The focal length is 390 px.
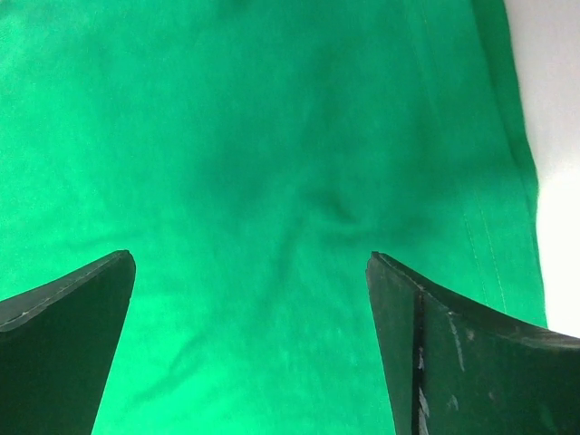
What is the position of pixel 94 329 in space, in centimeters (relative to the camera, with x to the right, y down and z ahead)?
(-5.9, 3.4, 11.2)

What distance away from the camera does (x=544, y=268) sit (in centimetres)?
15.8

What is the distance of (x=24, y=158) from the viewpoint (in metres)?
0.184

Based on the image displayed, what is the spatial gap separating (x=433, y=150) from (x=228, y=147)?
0.266 ft

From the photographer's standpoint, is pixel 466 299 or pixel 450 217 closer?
pixel 466 299

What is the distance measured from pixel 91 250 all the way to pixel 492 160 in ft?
0.618

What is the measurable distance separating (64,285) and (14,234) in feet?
0.443

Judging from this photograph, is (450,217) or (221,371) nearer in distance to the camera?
(450,217)

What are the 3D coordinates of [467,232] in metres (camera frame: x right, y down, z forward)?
(0.069, 0.006, 0.158)

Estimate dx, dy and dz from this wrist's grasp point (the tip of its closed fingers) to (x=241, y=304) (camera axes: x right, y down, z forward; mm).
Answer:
(-7, 26, 41)

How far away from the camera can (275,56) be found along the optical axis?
0.148m

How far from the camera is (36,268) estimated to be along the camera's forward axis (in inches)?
8.15

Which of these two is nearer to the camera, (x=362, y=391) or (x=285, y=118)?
(x=285, y=118)

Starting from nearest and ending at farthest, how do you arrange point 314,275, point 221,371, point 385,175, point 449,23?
point 449,23 → point 385,175 → point 314,275 → point 221,371

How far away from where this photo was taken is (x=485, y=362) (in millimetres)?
70

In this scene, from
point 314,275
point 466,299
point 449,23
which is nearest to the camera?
point 466,299

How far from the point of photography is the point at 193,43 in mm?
152

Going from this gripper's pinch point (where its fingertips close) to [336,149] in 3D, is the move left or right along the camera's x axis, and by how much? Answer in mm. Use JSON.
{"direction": "right", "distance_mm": 36}

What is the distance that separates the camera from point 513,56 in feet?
0.445

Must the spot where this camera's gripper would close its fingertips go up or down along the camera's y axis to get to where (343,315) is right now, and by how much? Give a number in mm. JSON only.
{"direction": "down", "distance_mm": 28}

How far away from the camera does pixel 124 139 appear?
0.171 metres

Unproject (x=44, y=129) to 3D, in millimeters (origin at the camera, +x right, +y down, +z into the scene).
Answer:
(-118, -42, 176)

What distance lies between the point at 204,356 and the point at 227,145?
0.115m

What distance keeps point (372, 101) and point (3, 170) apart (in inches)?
7.28

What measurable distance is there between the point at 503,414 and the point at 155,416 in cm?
21.7

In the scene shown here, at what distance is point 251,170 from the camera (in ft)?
0.541

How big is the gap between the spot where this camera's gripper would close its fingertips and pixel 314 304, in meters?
0.049
